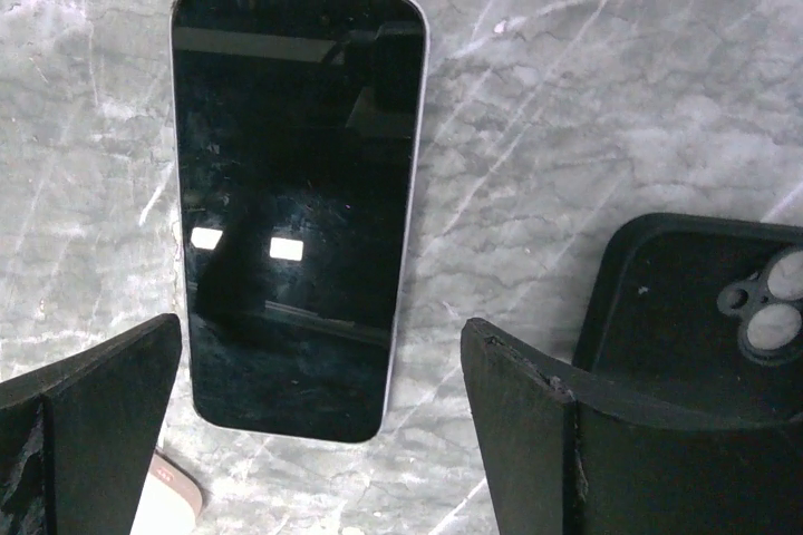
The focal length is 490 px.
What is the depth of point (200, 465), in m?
0.196
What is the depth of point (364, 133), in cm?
13.6
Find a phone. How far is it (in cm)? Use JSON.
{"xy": [299, 73], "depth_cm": 13.2}
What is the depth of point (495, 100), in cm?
13.9
